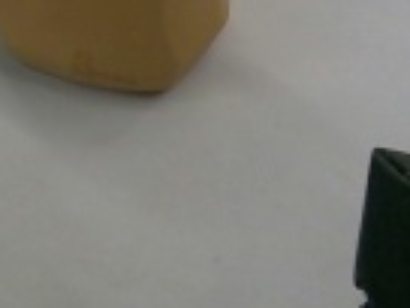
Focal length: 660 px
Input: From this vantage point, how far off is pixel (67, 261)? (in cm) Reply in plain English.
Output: Pixel (67, 261) sits about 17.6cm away.
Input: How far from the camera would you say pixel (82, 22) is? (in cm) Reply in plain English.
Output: It's 18.6cm away.
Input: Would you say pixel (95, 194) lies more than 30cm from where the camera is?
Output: no
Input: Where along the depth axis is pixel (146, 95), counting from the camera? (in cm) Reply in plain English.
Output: 21.4cm from the camera.
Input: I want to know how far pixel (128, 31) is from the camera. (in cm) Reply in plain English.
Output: Its depth is about 18.8cm.
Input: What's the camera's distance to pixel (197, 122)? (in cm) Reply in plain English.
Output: I'd estimate 21.1cm.
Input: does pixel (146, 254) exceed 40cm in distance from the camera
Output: no
